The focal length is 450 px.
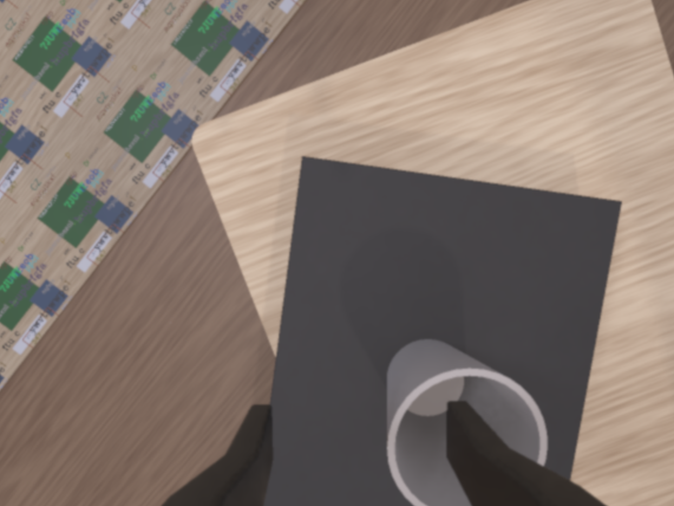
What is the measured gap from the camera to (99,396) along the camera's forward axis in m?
0.307

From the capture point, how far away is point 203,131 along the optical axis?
0.956ft

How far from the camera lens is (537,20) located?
0.290 metres

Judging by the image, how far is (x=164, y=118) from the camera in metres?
0.973

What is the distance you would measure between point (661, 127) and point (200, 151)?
0.304 metres

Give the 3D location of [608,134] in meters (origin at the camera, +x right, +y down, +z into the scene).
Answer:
(0.179, -0.078, 0.298)

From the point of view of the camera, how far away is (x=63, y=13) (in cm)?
94.6

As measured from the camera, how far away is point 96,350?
30.4 centimetres

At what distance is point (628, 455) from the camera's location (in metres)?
0.321

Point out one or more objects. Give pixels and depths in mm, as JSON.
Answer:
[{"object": "box", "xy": [416, 285], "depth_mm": 260}, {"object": "cup", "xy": [427, 420], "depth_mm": 260}]

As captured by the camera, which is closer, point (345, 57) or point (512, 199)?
point (512, 199)

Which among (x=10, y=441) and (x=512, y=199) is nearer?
(x=512, y=199)

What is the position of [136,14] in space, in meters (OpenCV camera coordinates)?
(-0.425, -0.504, 0.950)

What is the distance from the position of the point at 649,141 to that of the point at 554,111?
0.067 meters

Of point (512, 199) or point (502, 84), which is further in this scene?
point (502, 84)

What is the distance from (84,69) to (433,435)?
41.23 inches

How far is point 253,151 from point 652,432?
1.099 feet

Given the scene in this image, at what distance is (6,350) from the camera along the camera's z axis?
1014 mm
